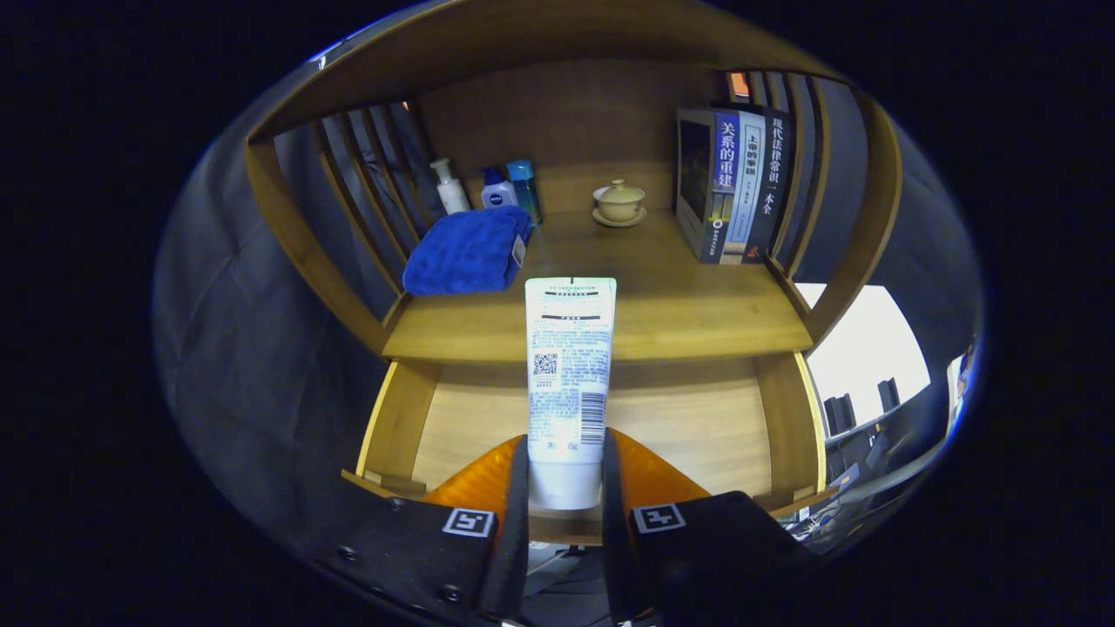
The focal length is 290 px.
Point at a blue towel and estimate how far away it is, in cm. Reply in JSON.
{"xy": [467, 252], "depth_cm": 35.4}
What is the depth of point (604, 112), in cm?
33.5
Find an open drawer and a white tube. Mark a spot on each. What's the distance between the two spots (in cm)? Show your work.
Open drawer: at (698, 418), depth ≈ 32.4 cm
White tube: at (569, 383), depth ≈ 11.9 cm
Offset in the image plane ≈ 20.3 cm
Depth offset = 32.4 − 11.9 = 20.5 cm
Total distance = √(offset in the image plane² + depth offset²) = √(20.3² + 20.5²) = 28.9 cm
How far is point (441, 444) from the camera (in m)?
0.34
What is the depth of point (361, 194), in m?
0.26
